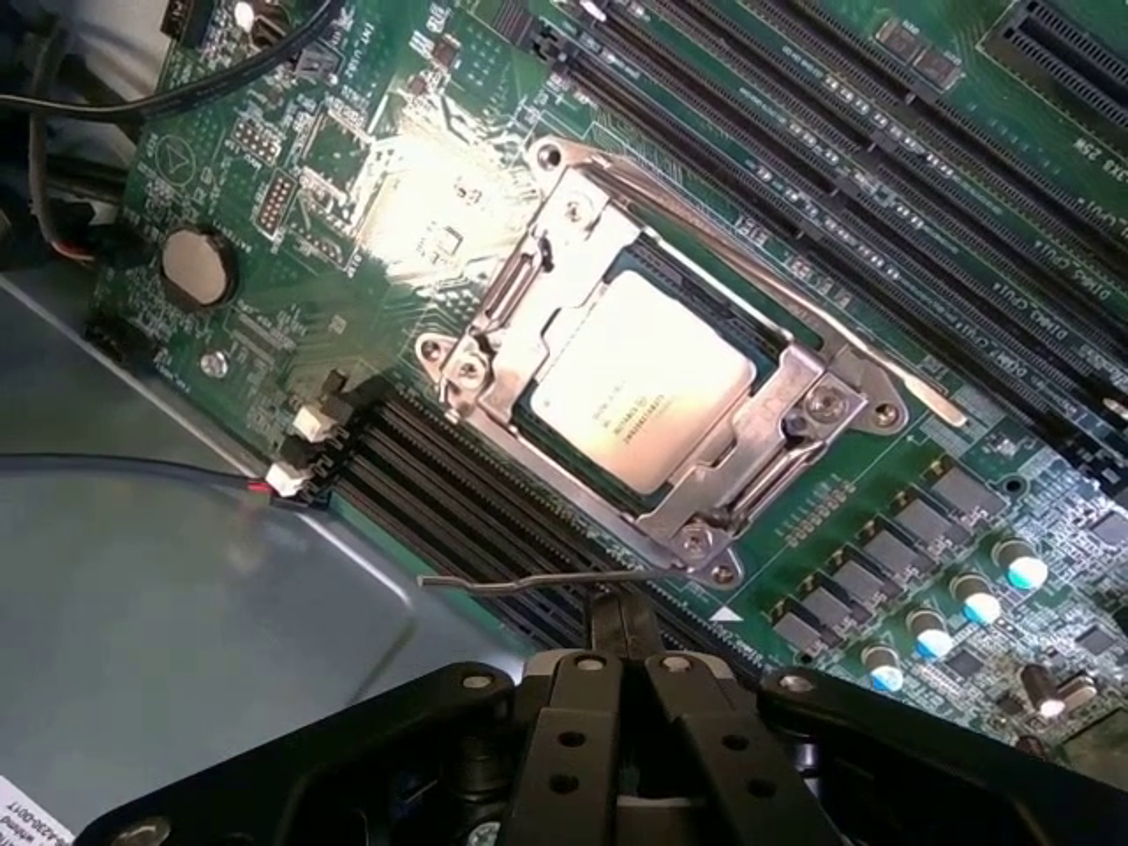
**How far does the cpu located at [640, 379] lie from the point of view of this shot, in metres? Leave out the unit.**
0.158

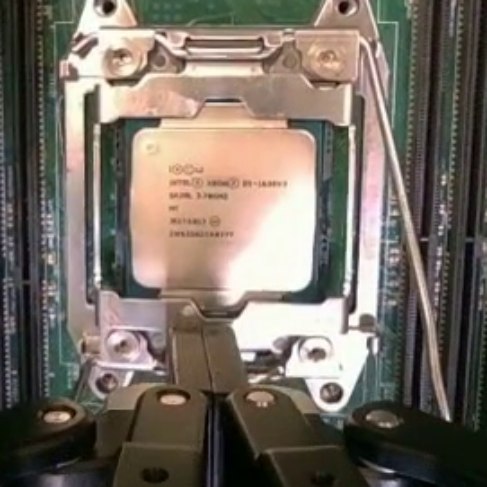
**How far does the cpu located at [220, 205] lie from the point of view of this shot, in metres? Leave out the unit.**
0.163

